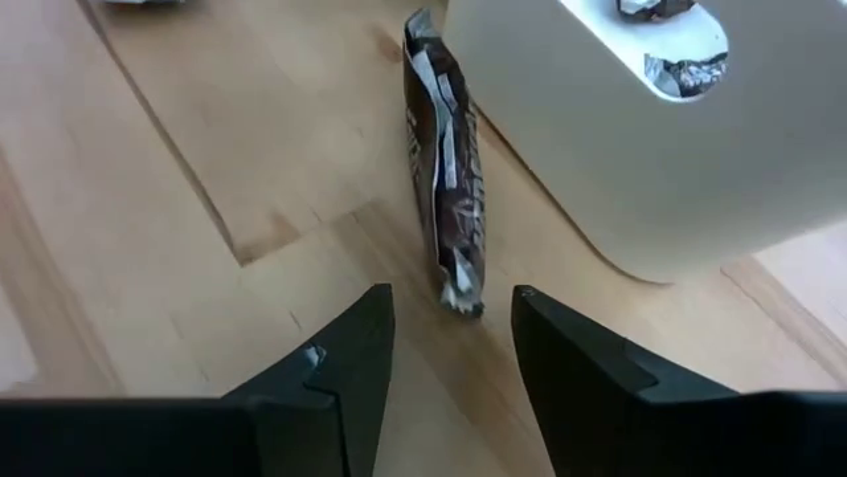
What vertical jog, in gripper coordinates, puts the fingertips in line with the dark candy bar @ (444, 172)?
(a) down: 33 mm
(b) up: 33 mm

(b) up: 33 mm

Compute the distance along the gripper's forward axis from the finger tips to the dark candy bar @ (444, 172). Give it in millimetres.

9 mm.

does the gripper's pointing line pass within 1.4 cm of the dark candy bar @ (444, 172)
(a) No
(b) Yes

(a) No

